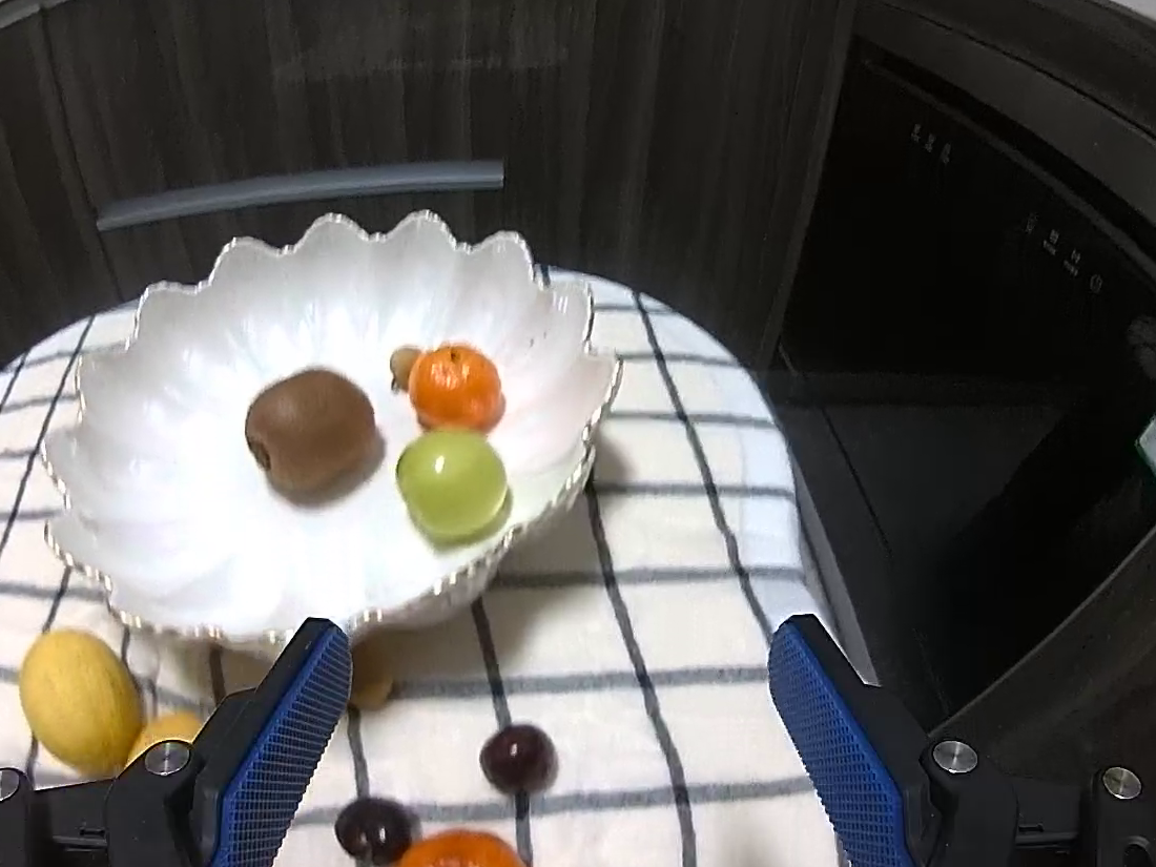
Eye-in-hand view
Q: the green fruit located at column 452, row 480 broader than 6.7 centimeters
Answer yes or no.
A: no
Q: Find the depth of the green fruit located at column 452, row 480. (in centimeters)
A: 26.9 centimeters
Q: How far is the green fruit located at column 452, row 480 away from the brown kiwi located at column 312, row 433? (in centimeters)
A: 7.4 centimeters
